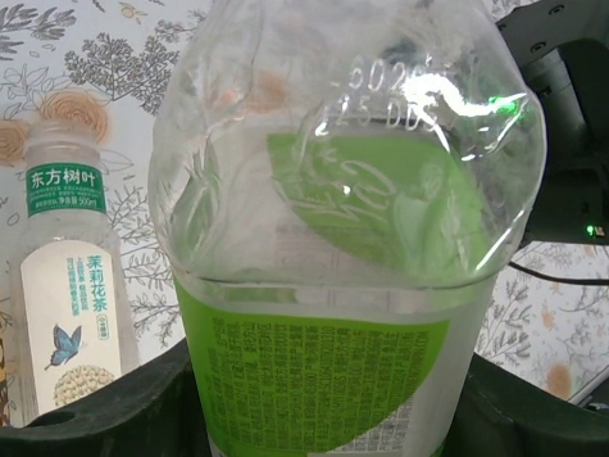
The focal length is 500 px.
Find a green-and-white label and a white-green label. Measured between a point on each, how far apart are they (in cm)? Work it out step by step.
Green-and-white label: at (57, 185), depth ≈ 27.4 cm
White-green label: at (67, 275), depth ≈ 25.7 cm
Gap in the image plane ≈ 5.1 cm
Depth gap = 27.4 - 25.7 = 1.7 cm
Total distance = √(gap in the image plane² + depth gap²) = √(5.1² + 1.7²) = 5.4 cm
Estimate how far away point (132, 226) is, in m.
0.334
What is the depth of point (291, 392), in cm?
7.9
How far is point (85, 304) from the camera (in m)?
0.258
